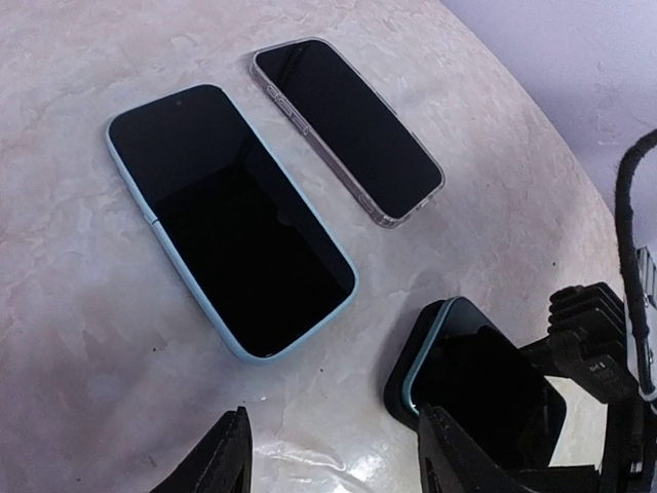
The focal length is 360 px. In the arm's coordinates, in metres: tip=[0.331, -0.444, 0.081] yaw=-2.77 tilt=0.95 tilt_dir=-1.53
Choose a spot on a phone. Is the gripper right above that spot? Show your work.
Phone: pixel (336, 110)
Going straight down, the gripper lands at: (269, 416)
Error right in the image ≈ 0.032 m
Error up in the image ≈ 0.183 m
Image right, in the arm's axes = (cos(yaw), sin(yaw)) = (cos(-2.77), sin(-2.77)) = (-0.932, -0.363)
Image up, in the arm's axes = (-sin(yaw), cos(yaw)) = (0.363, -0.932)
Move = error right · image right + error up · image up = 0.032 · (-0.932, -0.363) + 0.183 · (0.363, -0.932) = (0.037, -0.182) m
New position = tip + move = (0.331, -0.444) + (0.037, -0.182) = (0.368, -0.626) m
Distance to move = √(0.037² + (-0.182)²) = 0.186 m
Lined up (within 0.02 m)? 0.186 ≥ 0.02, so no
